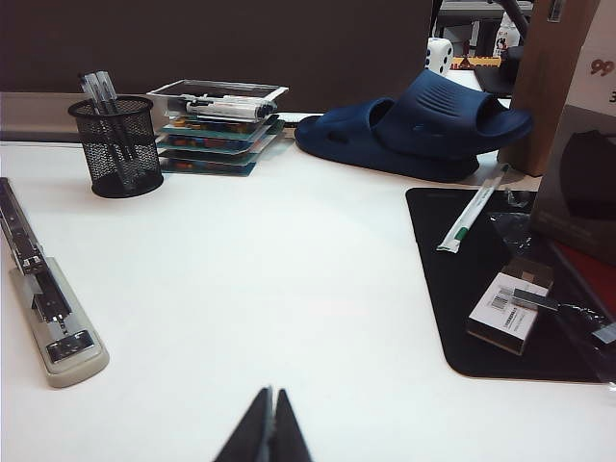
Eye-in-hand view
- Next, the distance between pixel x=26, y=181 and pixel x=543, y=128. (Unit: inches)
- Roughly 25.7 inches in a straight line.
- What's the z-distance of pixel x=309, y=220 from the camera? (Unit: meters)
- Somewhere near 0.469 meters.
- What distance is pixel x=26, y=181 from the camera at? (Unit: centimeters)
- Maybe 55.7 centimeters.
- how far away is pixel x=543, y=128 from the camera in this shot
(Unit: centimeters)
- It's roughly 54.8 centimeters from the lens.
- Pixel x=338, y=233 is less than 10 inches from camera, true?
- nope
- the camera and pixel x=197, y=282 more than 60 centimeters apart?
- nope
